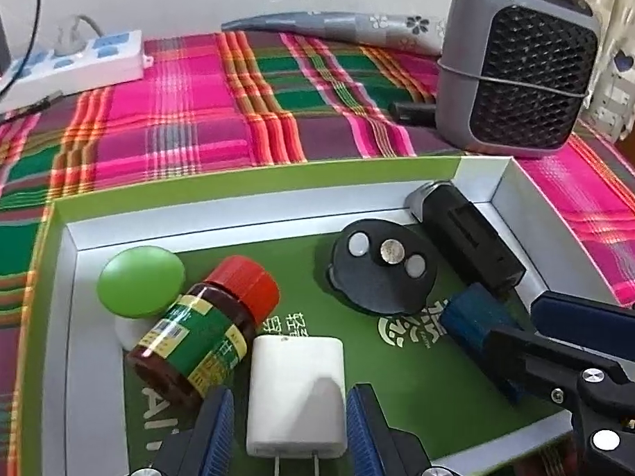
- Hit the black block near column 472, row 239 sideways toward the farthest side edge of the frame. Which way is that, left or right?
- left
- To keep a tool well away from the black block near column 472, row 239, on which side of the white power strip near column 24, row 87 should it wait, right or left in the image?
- left
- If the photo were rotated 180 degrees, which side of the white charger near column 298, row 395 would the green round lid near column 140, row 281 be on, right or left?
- right
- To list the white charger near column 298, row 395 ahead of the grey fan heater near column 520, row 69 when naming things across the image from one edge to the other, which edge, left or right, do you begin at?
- left
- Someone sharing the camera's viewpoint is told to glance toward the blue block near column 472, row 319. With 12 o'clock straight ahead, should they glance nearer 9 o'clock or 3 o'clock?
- 3 o'clock
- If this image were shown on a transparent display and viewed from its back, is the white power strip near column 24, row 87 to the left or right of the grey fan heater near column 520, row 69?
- right
